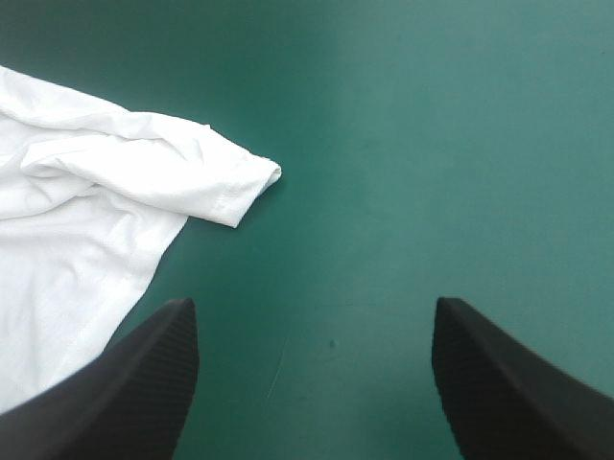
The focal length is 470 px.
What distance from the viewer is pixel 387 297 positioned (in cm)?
31.4

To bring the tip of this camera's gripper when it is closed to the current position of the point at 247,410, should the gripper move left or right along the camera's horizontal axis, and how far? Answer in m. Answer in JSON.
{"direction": "left", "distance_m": 0.038}

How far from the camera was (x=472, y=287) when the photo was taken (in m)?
0.304

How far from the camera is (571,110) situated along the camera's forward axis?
0.338 meters

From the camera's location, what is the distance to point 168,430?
102 millimetres

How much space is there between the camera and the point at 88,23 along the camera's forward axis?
50.3 cm

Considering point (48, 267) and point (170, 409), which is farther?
point (48, 267)

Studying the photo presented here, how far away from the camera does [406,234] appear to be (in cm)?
32.8

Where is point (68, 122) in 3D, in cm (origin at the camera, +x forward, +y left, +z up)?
(43.9, 21.8, 7.9)

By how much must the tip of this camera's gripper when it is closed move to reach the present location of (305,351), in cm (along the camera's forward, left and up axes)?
(19.0, 0.2, -6.2)

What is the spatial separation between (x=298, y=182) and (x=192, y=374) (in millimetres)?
255

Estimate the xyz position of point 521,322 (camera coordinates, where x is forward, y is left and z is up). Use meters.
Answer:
(0.289, -0.130, -0.070)

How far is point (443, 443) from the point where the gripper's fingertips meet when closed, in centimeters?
19.8

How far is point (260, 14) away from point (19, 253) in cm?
29.8

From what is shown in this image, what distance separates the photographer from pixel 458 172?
0.338 meters

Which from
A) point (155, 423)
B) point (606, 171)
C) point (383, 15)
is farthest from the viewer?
point (383, 15)

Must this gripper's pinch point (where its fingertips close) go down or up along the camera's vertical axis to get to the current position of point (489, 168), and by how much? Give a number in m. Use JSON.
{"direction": "up", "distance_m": 0.060}

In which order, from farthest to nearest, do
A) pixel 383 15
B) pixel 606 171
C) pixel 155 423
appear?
pixel 383 15
pixel 606 171
pixel 155 423

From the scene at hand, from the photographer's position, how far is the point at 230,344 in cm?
32.6

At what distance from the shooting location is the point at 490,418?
0.290ft

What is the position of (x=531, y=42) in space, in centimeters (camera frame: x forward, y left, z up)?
(36.9, -17.4, 12.8)

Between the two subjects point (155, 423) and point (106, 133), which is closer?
point (155, 423)

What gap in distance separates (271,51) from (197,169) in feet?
0.442

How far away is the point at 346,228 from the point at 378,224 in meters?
0.023

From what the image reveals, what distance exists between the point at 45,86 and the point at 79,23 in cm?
8.4

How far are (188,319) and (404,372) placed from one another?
0.700 ft

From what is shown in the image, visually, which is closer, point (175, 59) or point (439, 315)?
point (439, 315)
